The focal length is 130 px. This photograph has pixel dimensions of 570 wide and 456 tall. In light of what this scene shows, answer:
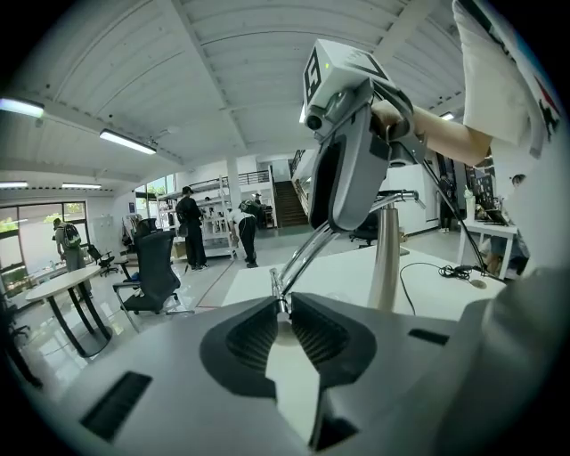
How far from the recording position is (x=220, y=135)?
2.634 meters

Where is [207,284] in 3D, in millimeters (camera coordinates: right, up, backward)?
(-1327, -953, -1986)

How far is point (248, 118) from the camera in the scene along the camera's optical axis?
226.7 centimetres

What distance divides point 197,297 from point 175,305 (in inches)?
13.30

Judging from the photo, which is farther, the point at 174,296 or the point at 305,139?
the point at 305,139

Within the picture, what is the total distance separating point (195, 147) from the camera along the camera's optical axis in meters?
2.797

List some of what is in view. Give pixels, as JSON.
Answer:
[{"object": "lamp", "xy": [385, 258]}]

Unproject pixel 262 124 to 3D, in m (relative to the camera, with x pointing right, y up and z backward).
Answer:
(-0.526, 2.331, -2.551)

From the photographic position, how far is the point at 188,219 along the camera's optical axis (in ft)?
8.065

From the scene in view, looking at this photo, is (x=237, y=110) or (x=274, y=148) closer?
(x=237, y=110)

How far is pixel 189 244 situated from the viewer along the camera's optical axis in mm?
2523

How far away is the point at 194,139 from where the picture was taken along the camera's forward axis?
245.2 cm

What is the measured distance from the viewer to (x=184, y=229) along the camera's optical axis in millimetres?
2446

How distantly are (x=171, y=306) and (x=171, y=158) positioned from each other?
3.562m

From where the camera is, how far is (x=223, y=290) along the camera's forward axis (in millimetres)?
1797

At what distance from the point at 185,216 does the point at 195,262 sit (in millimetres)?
1005

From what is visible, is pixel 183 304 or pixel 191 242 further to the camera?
pixel 191 242

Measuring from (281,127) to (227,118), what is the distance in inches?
54.54
